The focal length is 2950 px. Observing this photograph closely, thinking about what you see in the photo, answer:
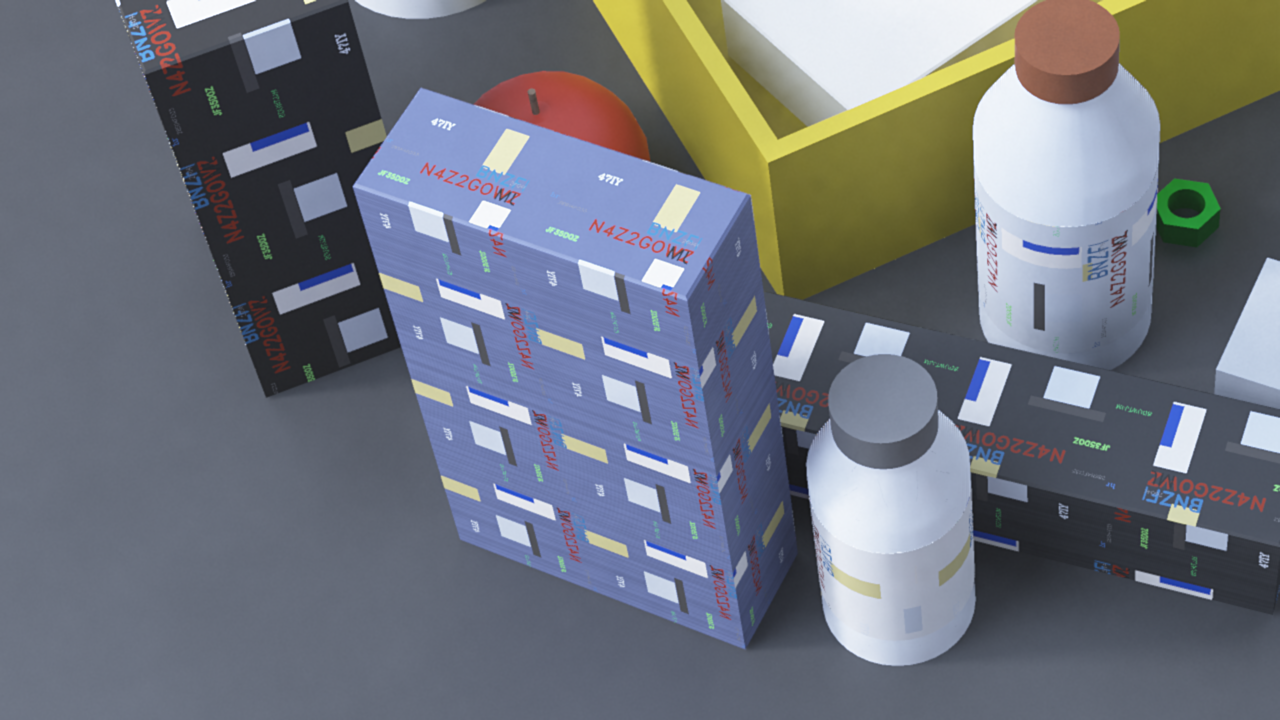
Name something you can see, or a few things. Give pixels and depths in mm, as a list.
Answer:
- box [587,360]: 801 mm
- bottle [1066,192]: 865 mm

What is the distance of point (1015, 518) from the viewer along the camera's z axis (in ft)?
2.921

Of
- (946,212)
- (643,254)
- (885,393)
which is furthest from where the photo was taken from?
(946,212)

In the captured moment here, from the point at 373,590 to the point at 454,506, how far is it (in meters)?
0.039

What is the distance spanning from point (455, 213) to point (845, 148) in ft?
0.606

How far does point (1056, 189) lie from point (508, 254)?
181 millimetres

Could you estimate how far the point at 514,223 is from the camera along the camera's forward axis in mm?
773

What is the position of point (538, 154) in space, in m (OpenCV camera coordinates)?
(-0.027, -0.055, 0.785)

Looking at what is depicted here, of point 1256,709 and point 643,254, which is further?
point 1256,709

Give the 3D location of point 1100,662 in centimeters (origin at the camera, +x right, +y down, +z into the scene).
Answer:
(13.7, 9.0, 88.0)

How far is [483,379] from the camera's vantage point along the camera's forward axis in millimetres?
838

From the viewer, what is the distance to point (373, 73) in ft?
3.447

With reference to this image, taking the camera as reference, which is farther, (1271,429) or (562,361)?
(1271,429)

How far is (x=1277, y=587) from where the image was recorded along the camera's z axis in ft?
2.870

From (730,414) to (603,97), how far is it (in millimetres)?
182

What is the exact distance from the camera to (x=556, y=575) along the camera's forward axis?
918 mm

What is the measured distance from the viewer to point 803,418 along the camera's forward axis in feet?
2.937

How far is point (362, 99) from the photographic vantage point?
881mm
